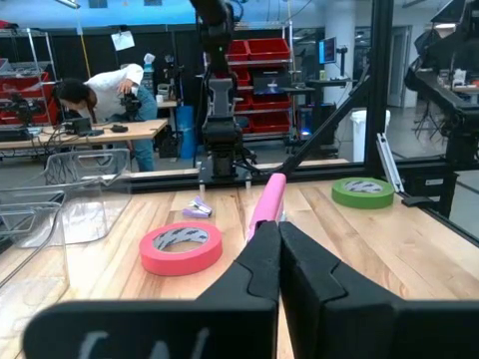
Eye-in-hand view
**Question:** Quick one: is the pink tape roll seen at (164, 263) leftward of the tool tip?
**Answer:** Yes

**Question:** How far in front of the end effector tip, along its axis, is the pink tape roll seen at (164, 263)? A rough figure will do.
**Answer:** 27 cm

